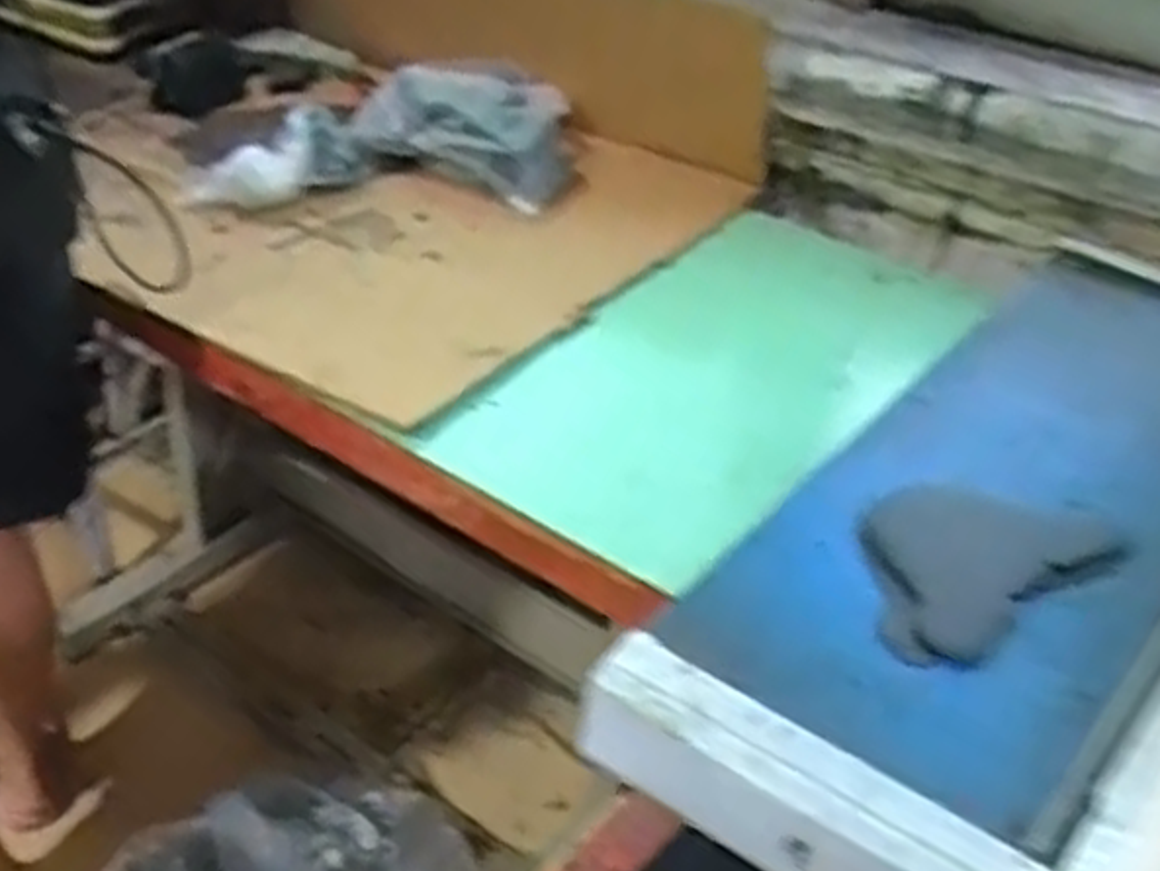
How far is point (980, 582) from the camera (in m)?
0.617
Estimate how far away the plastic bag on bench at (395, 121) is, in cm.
135.3
